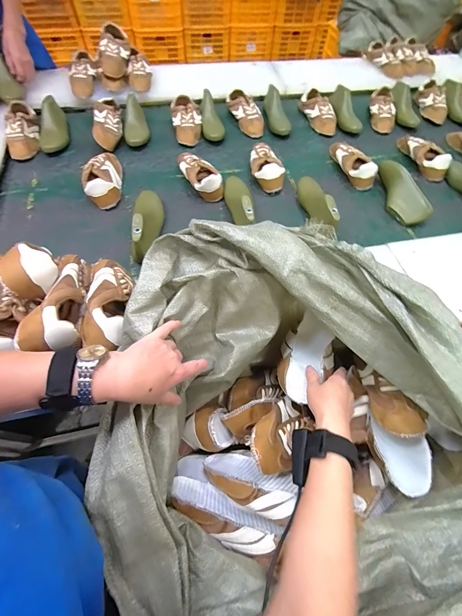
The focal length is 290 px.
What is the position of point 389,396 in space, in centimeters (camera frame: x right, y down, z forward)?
(24.8, 13.8, 44.6)

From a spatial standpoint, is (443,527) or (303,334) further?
(303,334)

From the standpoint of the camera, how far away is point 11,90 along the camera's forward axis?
0.98m

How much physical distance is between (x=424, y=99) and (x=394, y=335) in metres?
1.35

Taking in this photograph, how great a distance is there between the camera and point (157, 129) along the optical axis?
1.06 metres

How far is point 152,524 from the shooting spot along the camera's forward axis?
324 mm

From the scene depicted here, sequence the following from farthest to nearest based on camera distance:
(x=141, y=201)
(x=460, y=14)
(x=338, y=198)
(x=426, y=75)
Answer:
(x=460, y=14), (x=426, y=75), (x=338, y=198), (x=141, y=201)

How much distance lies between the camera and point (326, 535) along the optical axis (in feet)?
0.90

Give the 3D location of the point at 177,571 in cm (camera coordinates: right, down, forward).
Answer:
(-6.1, 30.2, 32.8)

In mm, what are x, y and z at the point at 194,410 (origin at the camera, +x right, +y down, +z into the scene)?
(-60, 170, 473)

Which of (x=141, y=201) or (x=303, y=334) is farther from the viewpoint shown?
(x=141, y=201)

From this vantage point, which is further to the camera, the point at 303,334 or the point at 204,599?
the point at 303,334

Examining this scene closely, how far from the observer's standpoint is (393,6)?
1.39m

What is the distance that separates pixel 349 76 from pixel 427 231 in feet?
2.94

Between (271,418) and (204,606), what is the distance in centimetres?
23.5

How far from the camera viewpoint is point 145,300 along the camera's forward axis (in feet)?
1.27

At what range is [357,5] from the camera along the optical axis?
1.44 meters

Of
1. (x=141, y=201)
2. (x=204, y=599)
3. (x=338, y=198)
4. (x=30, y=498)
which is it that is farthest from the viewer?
(x=338, y=198)

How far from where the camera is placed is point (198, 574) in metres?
0.35

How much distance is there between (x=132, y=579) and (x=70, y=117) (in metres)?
1.29

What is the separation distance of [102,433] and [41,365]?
0.13 metres

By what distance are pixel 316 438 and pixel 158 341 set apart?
230 millimetres

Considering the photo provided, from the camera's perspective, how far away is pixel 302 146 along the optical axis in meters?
1.04
